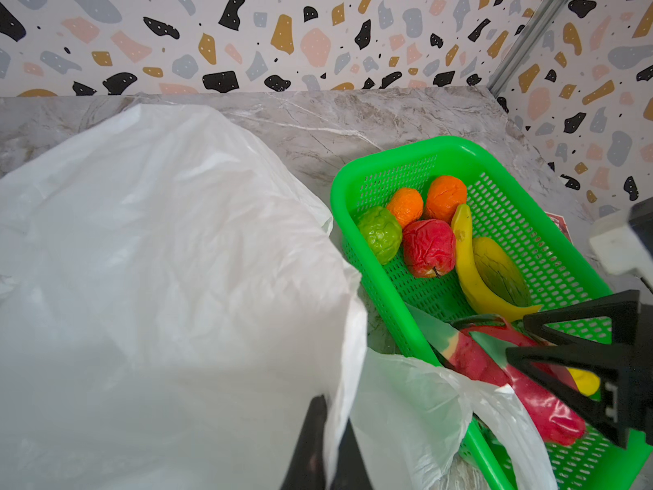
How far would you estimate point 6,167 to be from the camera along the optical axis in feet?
1.117

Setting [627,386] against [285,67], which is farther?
[285,67]

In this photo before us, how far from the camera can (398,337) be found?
290 millimetres

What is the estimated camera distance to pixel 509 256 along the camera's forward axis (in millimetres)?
386

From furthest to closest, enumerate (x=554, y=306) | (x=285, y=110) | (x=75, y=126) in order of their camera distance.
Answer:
(x=285, y=110) → (x=75, y=126) → (x=554, y=306)

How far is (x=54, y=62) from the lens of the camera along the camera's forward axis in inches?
15.43

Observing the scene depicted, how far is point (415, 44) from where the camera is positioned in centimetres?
56.6

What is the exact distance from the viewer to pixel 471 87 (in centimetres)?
67.6

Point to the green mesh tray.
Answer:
(447, 142)

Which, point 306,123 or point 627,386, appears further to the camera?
point 306,123

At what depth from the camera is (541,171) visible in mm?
576

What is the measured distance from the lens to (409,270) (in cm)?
36.3

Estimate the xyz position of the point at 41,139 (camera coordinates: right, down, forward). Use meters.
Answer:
(-0.369, -0.128, 0.368)

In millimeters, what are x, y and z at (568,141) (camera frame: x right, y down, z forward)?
(539, -213, 615)

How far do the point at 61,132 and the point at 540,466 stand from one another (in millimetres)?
595

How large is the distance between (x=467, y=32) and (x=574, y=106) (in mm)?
276

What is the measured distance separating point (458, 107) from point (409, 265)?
0.446 m
